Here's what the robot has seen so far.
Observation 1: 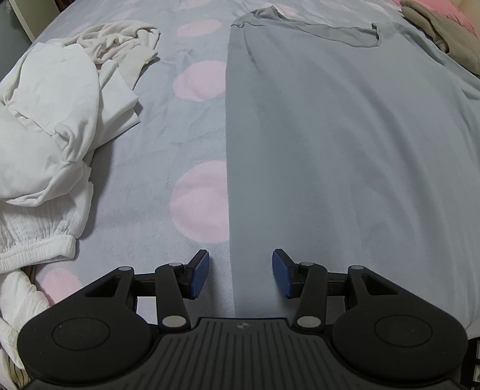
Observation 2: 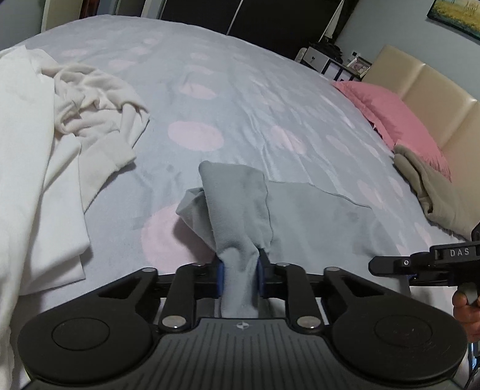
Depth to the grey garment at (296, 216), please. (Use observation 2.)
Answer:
About 21.4 cm.
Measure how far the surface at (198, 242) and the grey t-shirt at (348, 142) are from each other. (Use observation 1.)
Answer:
About 16.5 cm.
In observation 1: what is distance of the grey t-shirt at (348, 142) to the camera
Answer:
About 20.1 cm.
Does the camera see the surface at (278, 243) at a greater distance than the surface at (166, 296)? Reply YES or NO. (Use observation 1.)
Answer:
YES.
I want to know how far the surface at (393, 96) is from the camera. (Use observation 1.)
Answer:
About 23.1 cm.
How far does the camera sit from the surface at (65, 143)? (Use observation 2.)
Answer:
About 16.2 cm.
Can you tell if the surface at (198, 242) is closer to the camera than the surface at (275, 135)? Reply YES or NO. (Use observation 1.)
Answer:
YES.
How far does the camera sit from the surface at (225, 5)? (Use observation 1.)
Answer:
About 34.0 cm.
